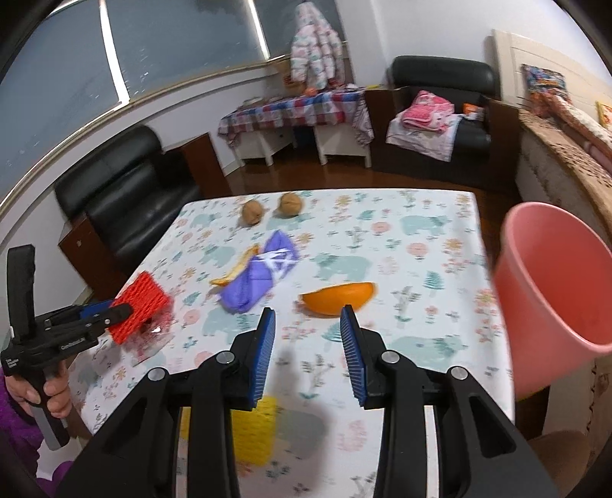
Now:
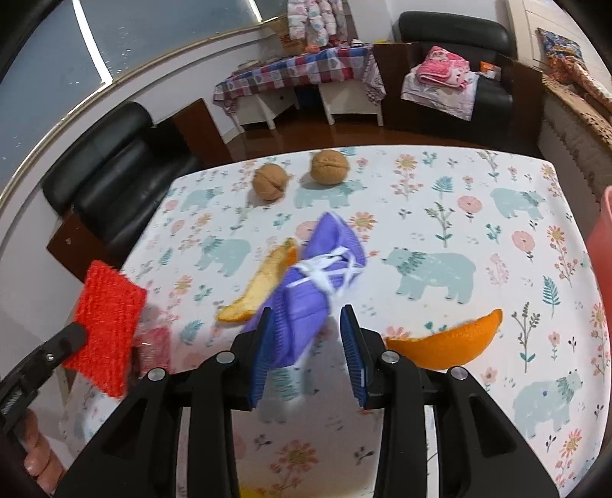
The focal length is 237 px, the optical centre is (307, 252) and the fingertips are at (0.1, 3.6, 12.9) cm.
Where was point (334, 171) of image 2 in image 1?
[292, 206]
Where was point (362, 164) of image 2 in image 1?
[314, 203]
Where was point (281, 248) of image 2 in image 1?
[252, 249]
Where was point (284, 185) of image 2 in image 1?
[261, 215]
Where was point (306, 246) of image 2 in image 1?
[265, 247]
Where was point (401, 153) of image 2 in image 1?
[340, 195]
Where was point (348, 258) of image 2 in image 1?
[287, 254]
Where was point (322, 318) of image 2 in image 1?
[267, 284]
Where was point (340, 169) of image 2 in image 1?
[295, 206]
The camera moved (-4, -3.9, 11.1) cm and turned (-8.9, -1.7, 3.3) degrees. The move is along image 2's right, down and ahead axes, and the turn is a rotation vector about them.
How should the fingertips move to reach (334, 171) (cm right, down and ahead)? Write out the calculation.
In image 1: (292, 206)
Lens distortion: small
Without the rotation = (292, 206) rotated by (8.9, 1.7, -3.3) degrees = (295, 167)
Parallax in x = 295 − 334 = -39 px
Pixels from centre = 295 − 307 = -12 px
Depth = (focal length × move right − pixels from centre × move ahead) / parallax = (237 × (-4) − (-12) × 11.1) / (-39) = (-948 − (-133.2)) / (-39) = -814.8 / (-39) = 20.9 cm
Right of the camera ≈ 2.6 cm
Down from the camera ≈ -7.5 cm
From the fingertips = (right, down, depth) − fingertips = (2.6, -7.5, 20.9) − (0.1, 3.6, 12.9) = (2.5, -11.1, 8.0) cm
Is that point where the fingertips would close? no
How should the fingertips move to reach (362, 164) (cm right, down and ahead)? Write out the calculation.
In image 1: (314, 203)
Lens distortion: too large to triangulate
Depth ≈ 21.8 cm
Right of the camera ≈ 5.5 cm
Down from the camera ≈ -8.6 cm
From the fingertips = (right, down, depth) − fingertips = (5.5, -8.6, 21.8) − (0.1, 3.6, 12.9) = (5.4, -12.2, 8.9) cm
Is that point where the fingertips would close? no
